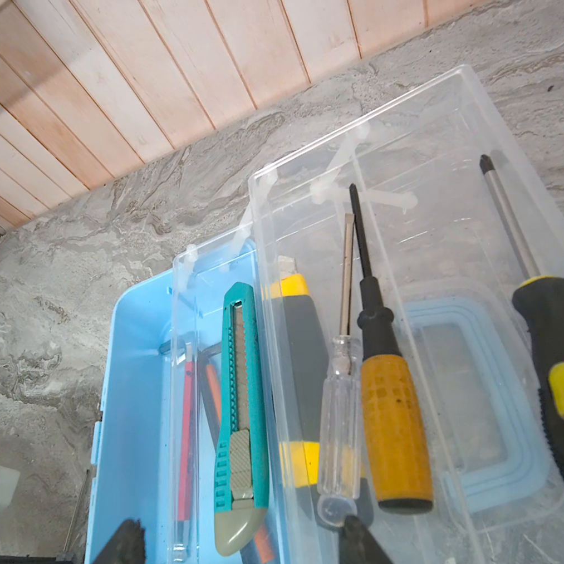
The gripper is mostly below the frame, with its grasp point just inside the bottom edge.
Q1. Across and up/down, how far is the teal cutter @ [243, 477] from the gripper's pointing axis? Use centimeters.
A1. right: 0.7 / down: 7.4

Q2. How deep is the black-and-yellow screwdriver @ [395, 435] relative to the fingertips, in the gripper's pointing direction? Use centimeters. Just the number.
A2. 4.6

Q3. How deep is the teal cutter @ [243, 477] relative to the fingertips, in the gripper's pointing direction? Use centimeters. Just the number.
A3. 8.7

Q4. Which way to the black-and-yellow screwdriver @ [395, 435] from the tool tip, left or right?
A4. right

